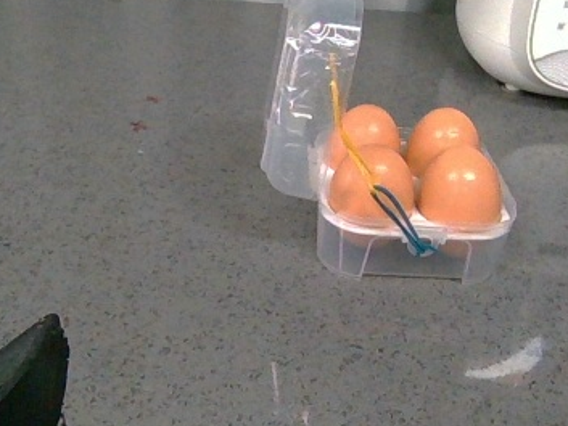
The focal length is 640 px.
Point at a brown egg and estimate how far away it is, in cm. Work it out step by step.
Pixel: (459, 195)
Edge pixels: (422, 186), (499, 186)
Apparent size = 499 - 422 = 77 px
Real size ≈ 3.7 cm
Distance from the camera = focal length · real size / apparent size = 640 · 3.7 / 77 = 30.8 cm
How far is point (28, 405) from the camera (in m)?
0.09
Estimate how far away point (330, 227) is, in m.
0.32
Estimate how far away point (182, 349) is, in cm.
28.2
